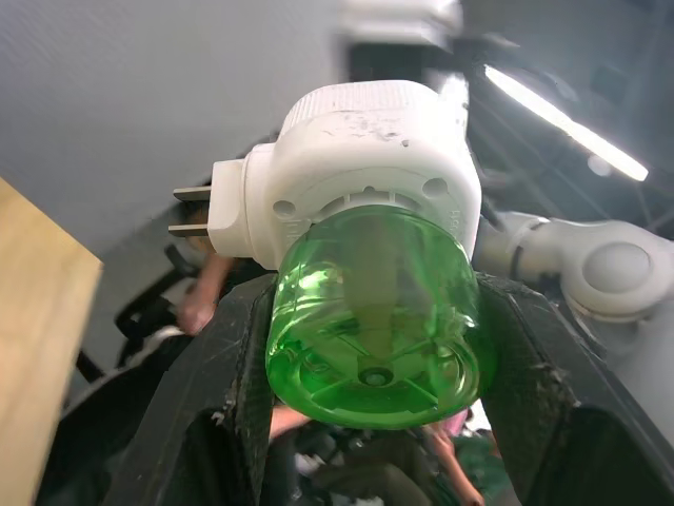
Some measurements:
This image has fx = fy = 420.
> teleop here, will the green bottle near 377,345 fit between the pads at 0.06 m open?
Yes
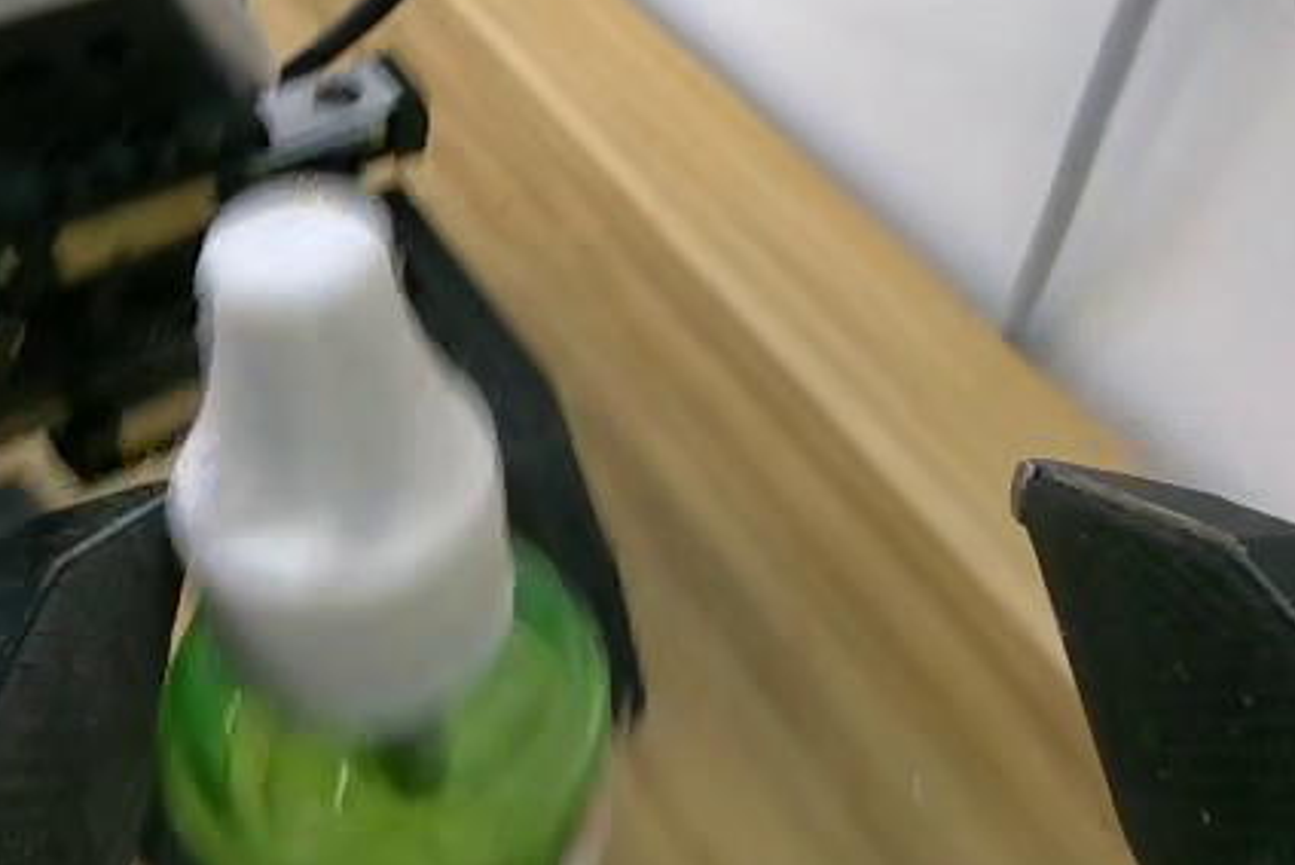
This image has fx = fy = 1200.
> teleop here, will the small translucent white cap near 340,490 fit between the pads at 0.013 m open?
No
